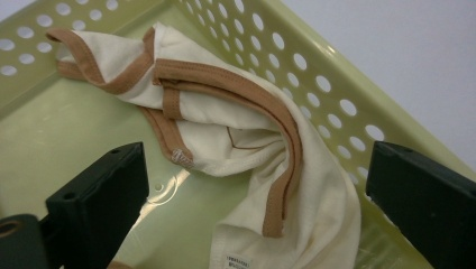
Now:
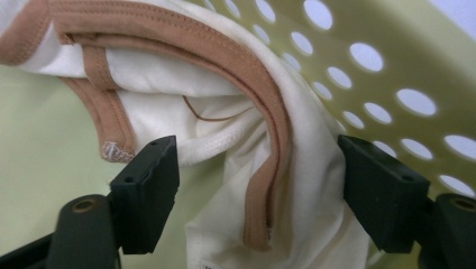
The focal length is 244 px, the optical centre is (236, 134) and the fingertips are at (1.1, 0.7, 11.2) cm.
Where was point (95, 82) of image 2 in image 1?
[167, 112]
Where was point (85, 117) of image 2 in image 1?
[151, 135]
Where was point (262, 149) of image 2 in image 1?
[281, 167]
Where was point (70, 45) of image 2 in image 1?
[158, 86]
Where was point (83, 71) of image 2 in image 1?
[160, 104]
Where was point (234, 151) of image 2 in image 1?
[258, 172]
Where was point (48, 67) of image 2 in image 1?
[135, 99]
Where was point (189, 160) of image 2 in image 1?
[224, 172]
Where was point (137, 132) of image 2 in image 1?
[189, 150]
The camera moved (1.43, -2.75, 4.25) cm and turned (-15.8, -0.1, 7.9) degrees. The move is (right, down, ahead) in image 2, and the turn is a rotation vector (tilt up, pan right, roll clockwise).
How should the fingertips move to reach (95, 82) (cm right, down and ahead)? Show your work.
Match in image 1: (167, 112)
Lens distortion: small
With the camera's turn undone = (167, 112) rotated by (15.8, 0.1, -7.9) degrees = (156, 51)
Disparity in x = 156 - 95 = 61 px
Pixels from centre = 156 - 236 = -80 px
Depth = (focal length · move right - pixels from centre · move ahead) / disparity = (244 · 1.43 - (-80) · 4.25) / 61 = (348.92 - (-340)) / 61 = 688.92 / 61 = 11.3 cm
Right of the camera = (x - centre x) · depth / focal length = (95 - 236) · 11.3 / 244 = -6.5 cm
Down from the camera = (y - centre y) · depth / focal length = (82 - 134) · 11.3 / 244 = -2.4 cm
Offset = (right, down, depth) - fingertips = (-6.5, -2.4, 11.3) - (1.1, 0.7, 11.2) = (-7.6, -3.1, 0.1) cm
Between the fingers? no
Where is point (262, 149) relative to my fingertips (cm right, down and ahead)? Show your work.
Match in image 1: (281, 167)
Lens distortion: small
With the camera's turn undone = (281, 167) rotated by (15.8, 0.1, -7.9) degrees = (281, 93)
Disparity in y = 93 - 149 = -56 px
Pixels from centre = 93 - 134 = -41 px
Depth = (focal length · move down - pixels from centre · move ahead) / disparity = (244 · (-2.75) - (-41) · 4.25) / (-56) = (-671 - (-174.25)) / (-56) = -496.75 / (-56) = 8.9 cm
Right of the camera = (x - centre x) · depth / focal length = (262 - 236) · 8.9 / 244 = 0.9 cm
Down from the camera = (y - centre y) · depth / focal length = (149 - 134) · 8.9 / 244 = 0.5 cm
Offset = (right, down, depth) - fingertips = (0.9, 0.5, 8.9) - (1.1, 0.7, 11.2) = (-0.2, -0.2, -2.3) cm
Between the fingers? yes
